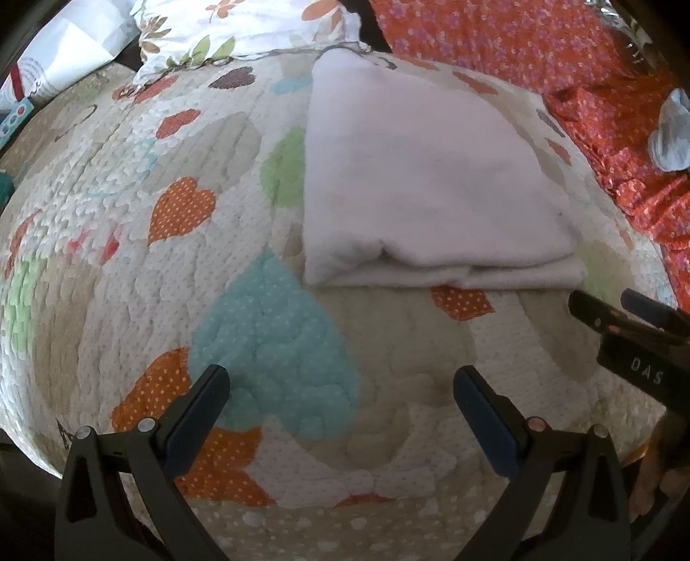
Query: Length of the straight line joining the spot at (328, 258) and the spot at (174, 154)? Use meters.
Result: roughly 0.197 meters
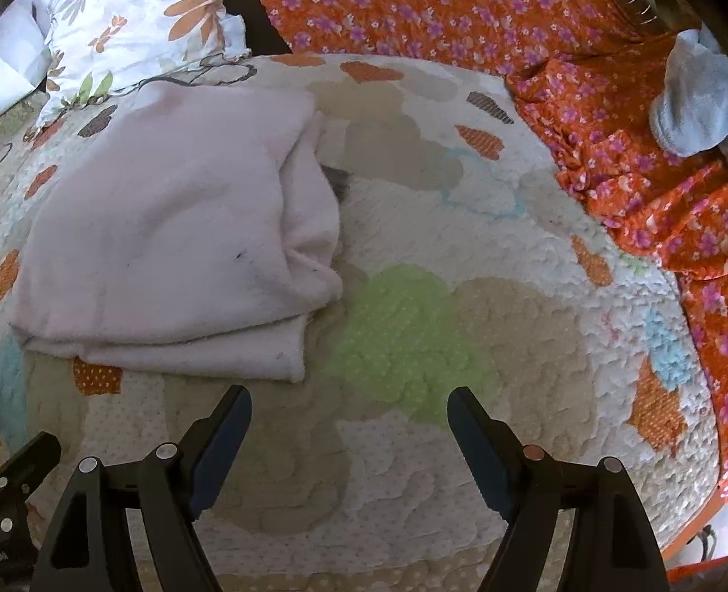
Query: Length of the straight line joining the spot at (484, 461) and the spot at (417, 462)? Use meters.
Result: roughly 0.055 meters
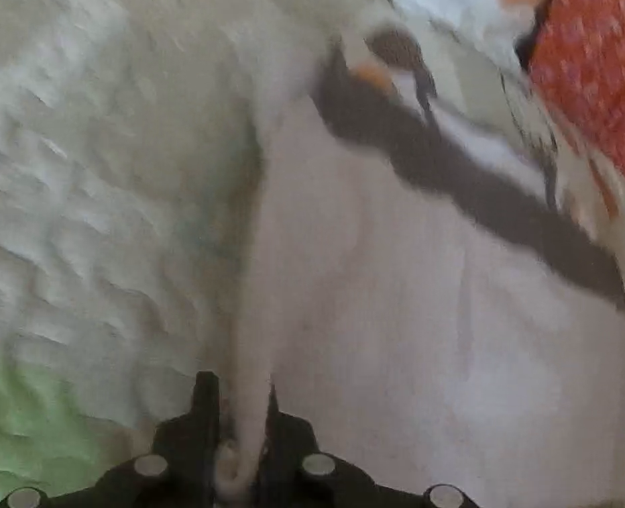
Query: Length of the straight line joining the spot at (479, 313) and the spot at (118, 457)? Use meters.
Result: roughly 0.186 meters
